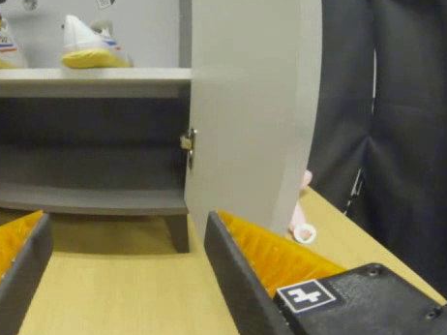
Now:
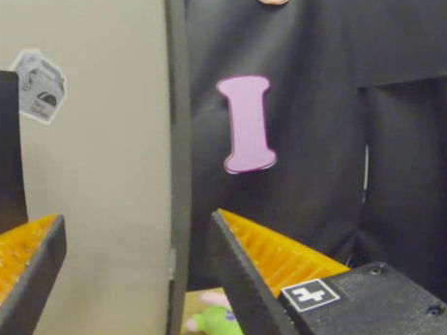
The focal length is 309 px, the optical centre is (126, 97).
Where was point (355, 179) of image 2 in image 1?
[365, 82]
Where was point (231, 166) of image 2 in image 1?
hidden
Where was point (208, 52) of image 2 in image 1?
out of view
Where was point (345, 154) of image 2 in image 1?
[355, 55]
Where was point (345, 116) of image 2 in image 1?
[354, 20]
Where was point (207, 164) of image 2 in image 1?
hidden
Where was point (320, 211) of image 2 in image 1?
[334, 105]
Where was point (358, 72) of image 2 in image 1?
out of view
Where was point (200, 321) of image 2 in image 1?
hidden
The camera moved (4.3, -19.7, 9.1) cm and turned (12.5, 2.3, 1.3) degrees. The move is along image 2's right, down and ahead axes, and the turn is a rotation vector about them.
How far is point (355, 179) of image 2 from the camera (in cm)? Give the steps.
Match in image 1: (365, 82)
Lens distortion: too large to triangulate
Depth ~ 77.5 cm
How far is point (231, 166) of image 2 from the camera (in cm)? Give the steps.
Match in image 1: hidden, so can't triangulate
Depth ~ 80.8 cm
